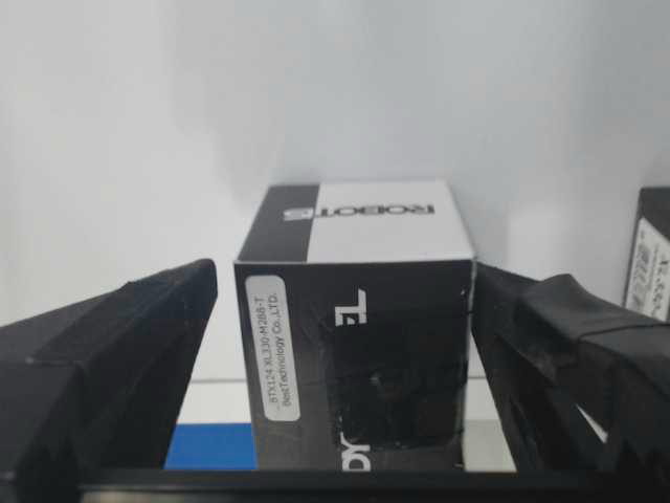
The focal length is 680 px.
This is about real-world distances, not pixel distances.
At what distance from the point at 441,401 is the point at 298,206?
0.058 metres

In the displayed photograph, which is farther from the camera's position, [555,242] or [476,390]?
[476,390]

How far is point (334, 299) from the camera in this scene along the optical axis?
13.5 cm

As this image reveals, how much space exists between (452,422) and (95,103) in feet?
0.407

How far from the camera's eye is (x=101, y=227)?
0.639 ft

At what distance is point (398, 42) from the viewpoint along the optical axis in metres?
0.172

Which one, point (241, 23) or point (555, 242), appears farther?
point (555, 242)

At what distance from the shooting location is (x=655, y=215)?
170 mm

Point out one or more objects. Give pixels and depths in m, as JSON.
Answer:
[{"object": "box", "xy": [356, 346], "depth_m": 0.140}]

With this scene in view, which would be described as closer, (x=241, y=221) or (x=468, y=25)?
(x=468, y=25)

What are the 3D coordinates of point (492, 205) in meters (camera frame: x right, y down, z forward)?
(0.045, -0.015, 0.188)

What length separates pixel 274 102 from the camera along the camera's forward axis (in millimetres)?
177

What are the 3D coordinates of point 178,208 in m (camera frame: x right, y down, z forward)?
(-0.043, -0.015, 0.191)

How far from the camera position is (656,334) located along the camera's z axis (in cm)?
9.5

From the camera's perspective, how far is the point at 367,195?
174mm

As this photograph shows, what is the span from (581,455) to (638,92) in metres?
0.101

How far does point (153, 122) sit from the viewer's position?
0.597 feet

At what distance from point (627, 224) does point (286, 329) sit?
105 millimetres
